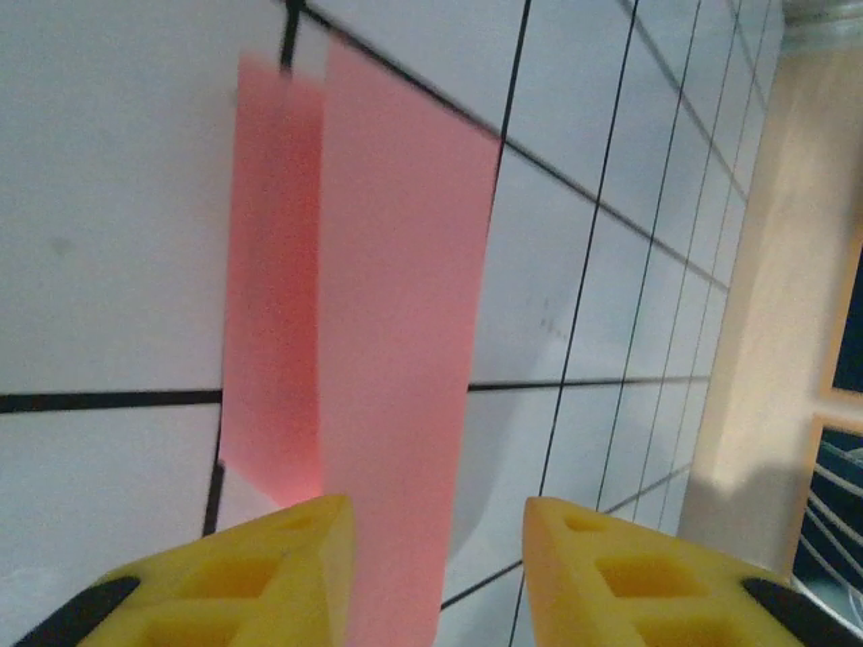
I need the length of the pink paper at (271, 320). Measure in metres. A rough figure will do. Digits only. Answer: 0.11
